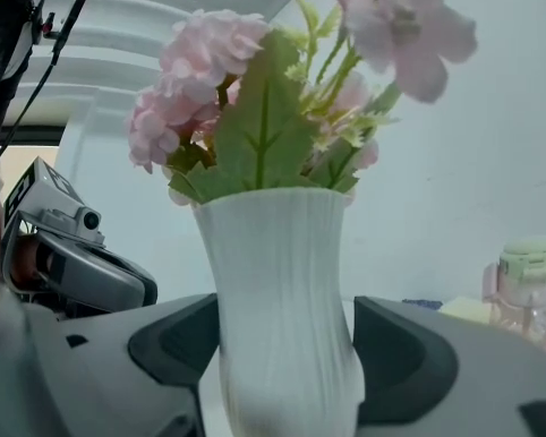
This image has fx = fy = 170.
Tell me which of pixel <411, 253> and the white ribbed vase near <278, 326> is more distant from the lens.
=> pixel <411, 253>
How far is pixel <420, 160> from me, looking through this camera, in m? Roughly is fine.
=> 0.32 m
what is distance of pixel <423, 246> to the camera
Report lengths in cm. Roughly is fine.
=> 32 cm
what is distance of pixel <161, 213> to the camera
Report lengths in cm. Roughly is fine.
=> 84 cm
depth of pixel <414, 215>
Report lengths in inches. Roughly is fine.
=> 13 in
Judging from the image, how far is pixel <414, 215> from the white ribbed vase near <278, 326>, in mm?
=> 442 mm
